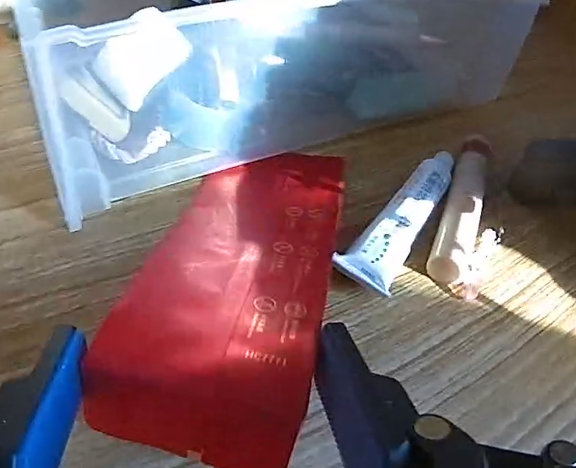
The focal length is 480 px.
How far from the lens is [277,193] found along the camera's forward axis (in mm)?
175

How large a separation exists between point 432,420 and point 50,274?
129 mm

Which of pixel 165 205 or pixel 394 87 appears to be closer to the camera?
pixel 165 205

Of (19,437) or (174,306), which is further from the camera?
(174,306)

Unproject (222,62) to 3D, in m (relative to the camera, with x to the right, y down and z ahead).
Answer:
(-0.020, -0.055, 0.144)

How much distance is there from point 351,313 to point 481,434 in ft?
0.202

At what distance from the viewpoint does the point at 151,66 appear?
0.429 feet

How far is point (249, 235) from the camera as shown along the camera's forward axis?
15.2 cm

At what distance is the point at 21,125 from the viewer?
19.3cm

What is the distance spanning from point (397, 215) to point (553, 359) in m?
0.085

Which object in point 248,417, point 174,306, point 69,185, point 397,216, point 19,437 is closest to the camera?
point 19,437

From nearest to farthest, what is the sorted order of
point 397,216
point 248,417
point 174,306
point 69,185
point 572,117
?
point 248,417, point 174,306, point 69,185, point 397,216, point 572,117

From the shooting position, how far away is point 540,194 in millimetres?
197

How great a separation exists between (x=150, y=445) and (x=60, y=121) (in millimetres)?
94

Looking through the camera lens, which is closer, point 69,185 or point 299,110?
point 69,185

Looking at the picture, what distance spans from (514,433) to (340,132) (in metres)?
0.144

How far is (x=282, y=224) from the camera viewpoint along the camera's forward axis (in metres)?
0.160

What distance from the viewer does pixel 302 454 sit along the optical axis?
4.98 inches

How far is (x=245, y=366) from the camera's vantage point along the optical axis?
4.33 inches

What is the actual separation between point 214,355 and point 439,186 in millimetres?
122

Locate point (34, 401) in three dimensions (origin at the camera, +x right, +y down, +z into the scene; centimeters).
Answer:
(-4.7, 3.3, 7.8)

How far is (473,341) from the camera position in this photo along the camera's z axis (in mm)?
160

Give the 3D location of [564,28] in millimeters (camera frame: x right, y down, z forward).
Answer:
(282, -192, 383)
